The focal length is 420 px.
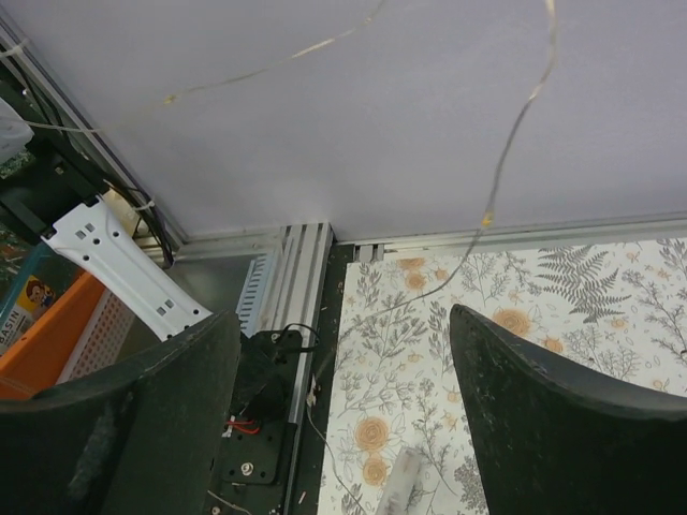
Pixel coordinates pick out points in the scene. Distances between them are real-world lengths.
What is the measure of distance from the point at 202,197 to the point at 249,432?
39.6 cm

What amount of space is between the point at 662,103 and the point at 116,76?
0.68 meters

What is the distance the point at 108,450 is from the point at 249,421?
0.49m

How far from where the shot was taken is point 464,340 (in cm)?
13.2

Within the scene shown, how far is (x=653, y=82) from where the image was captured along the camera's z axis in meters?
0.47

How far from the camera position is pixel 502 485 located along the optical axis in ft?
0.33

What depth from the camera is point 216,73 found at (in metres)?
0.53

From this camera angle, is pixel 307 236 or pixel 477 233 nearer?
pixel 477 233

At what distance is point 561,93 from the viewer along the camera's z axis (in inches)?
19.52

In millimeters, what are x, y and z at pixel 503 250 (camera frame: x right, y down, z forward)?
(225, -17, 605)

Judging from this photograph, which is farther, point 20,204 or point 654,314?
point 654,314

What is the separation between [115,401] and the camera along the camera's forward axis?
0.07m

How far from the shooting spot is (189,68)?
528mm

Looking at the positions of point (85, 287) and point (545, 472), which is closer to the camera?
point (545, 472)

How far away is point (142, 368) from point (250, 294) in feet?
1.95

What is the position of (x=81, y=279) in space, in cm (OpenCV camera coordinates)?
(-35.4, 2.3, 55.3)

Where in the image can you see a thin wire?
[501, 162]

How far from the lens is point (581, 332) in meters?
0.50
